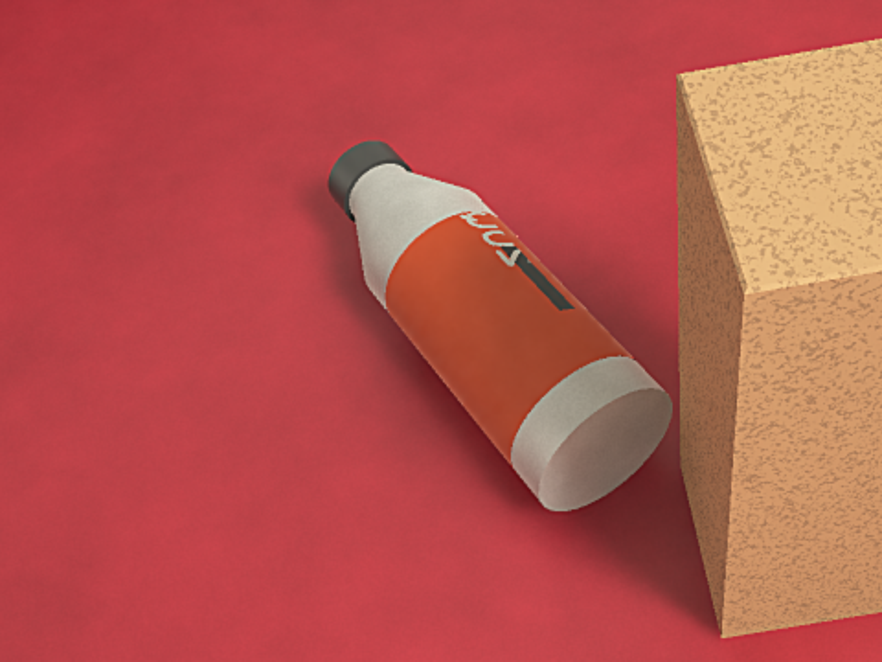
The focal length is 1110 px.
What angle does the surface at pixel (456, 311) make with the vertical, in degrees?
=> 58
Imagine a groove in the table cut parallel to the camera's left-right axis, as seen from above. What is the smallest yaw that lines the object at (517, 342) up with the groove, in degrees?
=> 58
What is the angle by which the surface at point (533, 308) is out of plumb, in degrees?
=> 77
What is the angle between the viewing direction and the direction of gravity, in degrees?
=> 38
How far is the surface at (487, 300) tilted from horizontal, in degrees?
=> 9
